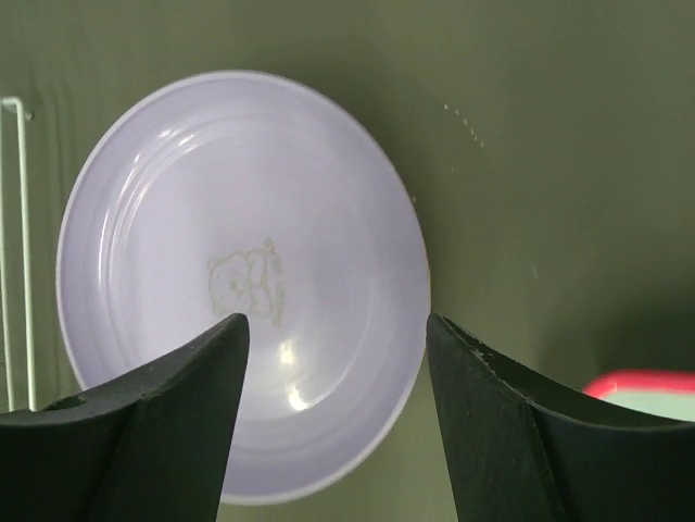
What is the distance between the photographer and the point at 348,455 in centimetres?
18.4

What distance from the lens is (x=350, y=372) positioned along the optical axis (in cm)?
21.1

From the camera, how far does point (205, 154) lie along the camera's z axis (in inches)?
8.89

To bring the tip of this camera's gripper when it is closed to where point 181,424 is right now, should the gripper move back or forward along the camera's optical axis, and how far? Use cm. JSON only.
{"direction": "back", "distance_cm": 6.2}

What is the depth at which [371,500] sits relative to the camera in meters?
0.226

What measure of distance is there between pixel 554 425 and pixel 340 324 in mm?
157

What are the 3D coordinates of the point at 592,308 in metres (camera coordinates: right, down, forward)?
(0.113, 0.020, 0.195)

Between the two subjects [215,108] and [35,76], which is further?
[35,76]

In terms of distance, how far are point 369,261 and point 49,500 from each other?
0.530 feet

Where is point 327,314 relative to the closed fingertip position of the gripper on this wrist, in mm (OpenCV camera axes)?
(-6, 5, 67)

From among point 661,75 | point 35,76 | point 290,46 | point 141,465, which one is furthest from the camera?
point 35,76

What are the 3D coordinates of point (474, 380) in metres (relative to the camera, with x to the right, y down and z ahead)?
(0.029, 0.026, 0.096)

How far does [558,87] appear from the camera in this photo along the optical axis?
0.636ft

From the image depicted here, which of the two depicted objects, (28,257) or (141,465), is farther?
(28,257)

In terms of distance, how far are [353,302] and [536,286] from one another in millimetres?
88

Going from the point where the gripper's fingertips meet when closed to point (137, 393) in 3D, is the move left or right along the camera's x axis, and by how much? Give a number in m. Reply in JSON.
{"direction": "left", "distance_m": 0.036}

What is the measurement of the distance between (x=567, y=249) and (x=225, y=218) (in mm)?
172

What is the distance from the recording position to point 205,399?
0.333ft

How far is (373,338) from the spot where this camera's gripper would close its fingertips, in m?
0.060

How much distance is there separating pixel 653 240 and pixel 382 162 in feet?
0.415

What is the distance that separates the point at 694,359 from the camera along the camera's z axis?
18.6 cm

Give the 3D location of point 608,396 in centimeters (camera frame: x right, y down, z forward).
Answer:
(10.1, 5.1, 16.2)

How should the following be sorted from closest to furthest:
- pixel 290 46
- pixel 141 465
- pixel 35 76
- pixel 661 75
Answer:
pixel 141 465, pixel 661 75, pixel 290 46, pixel 35 76

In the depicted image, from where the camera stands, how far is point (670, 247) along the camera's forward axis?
186 mm

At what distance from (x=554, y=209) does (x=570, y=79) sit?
5.9 cm

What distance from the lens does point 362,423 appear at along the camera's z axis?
0.623 feet

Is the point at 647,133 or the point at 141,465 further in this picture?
the point at 647,133
